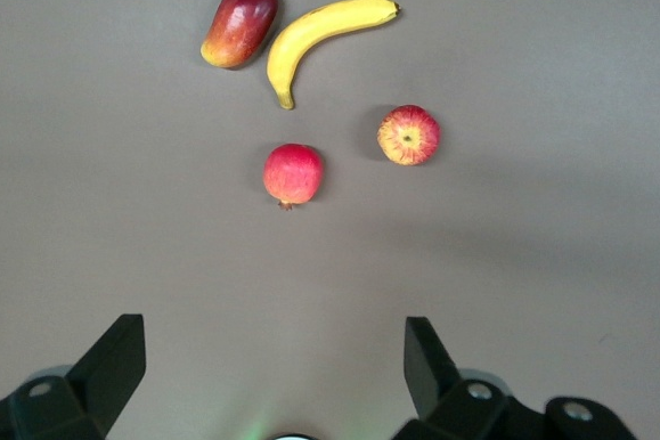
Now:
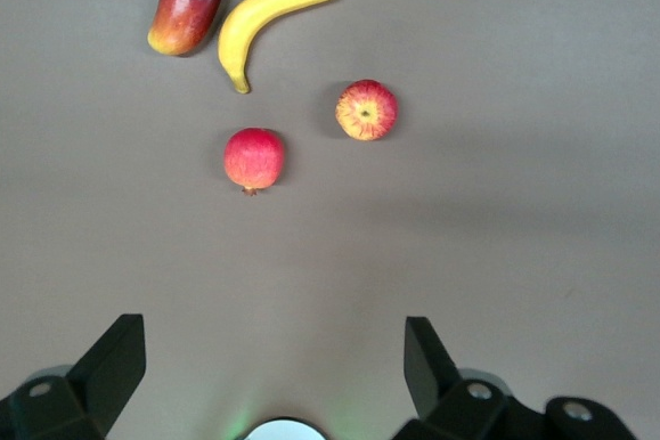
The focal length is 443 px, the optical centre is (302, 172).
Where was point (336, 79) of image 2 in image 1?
[380, 102]
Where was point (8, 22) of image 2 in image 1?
[71, 25]
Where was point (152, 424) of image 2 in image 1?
[166, 427]
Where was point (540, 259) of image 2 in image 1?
[575, 300]
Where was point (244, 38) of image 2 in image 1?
[293, 56]
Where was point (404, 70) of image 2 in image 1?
[448, 98]
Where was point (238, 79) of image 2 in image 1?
[284, 95]
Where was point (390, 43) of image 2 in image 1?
[437, 71]
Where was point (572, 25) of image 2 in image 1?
[625, 66]
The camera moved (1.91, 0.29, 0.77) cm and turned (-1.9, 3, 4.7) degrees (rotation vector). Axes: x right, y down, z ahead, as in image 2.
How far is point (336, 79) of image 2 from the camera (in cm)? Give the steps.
Same point in image 1: (380, 102)
Lens distortion: small
Corrected for the turn = (380, 102) rotated by (1.9, -3, -4.7) degrees = (350, 82)
Parallax in x = 350 - 336 = 14 px
Pixels from centre = 350 - 302 = 48 px
Depth = (focal length * move right - pixels from centre * move ahead) / parallax = (443 * 1.91 - 48 * 0.77) / 14 = (846.13 - 36.96) / 14 = 809.17 / 14 = 57.8 cm
